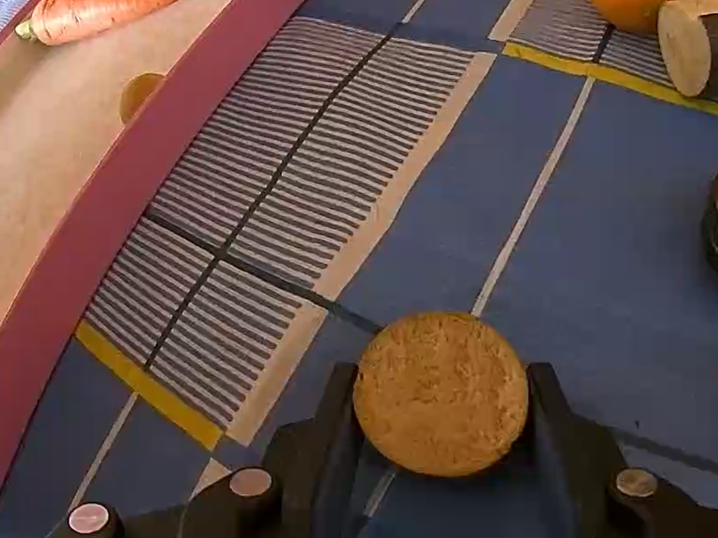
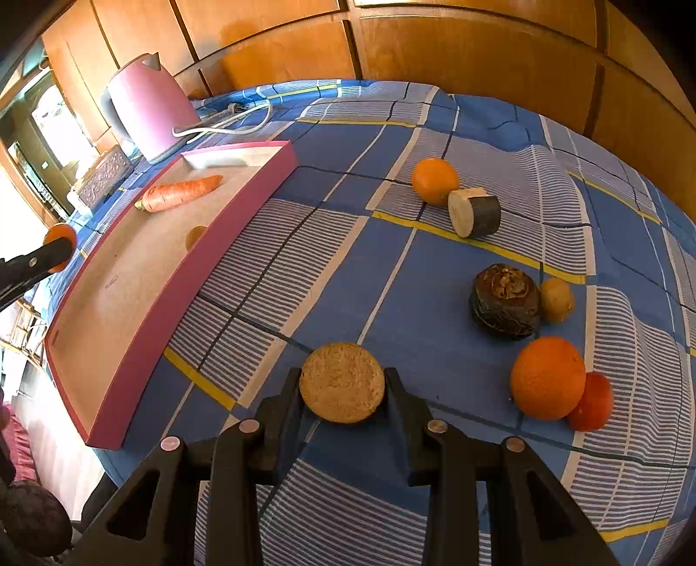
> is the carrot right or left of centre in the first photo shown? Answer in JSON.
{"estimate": "left"}
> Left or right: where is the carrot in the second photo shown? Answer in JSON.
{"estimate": "left"}
